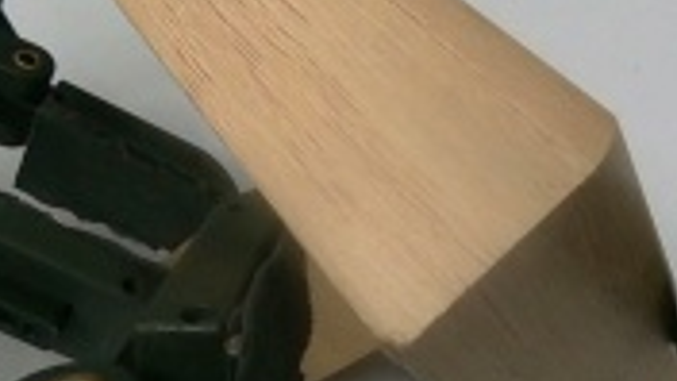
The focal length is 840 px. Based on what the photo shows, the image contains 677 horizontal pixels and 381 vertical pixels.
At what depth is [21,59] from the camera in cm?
16.5

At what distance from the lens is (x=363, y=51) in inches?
3.32

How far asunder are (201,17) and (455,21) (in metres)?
0.030

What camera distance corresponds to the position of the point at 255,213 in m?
0.090

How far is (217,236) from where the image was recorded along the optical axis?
87 millimetres

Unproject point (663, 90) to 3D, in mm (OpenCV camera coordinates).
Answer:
(93, -29, 233)

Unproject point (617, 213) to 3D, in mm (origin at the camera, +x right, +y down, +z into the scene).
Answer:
(26, 2, 76)

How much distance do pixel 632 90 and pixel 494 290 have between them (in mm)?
184

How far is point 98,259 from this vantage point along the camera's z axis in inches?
5.54

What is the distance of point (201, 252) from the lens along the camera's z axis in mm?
83

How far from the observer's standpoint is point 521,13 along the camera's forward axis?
0.878 feet

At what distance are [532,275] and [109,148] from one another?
104 mm

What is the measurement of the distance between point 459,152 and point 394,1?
0.067 feet

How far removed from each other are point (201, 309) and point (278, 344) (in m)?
0.011

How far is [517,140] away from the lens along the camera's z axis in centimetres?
7.3

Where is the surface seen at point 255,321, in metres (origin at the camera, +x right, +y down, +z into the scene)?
(-0.007, 0.012, 0.075)

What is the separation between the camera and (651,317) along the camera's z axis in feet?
0.301
